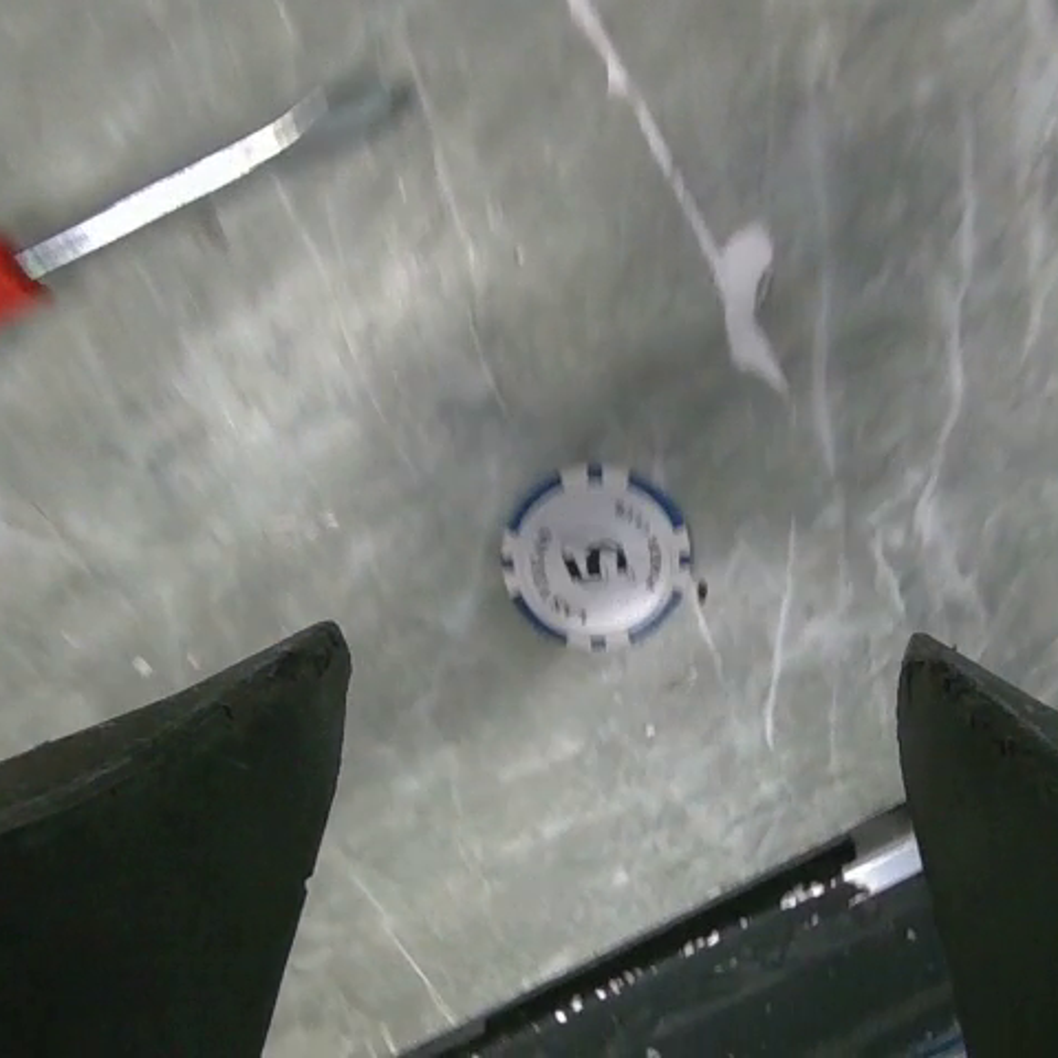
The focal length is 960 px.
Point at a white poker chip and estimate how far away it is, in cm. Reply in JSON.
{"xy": [596, 541], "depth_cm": 20.2}
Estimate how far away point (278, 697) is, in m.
0.120
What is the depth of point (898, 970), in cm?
24.0
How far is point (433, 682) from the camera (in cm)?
21.1
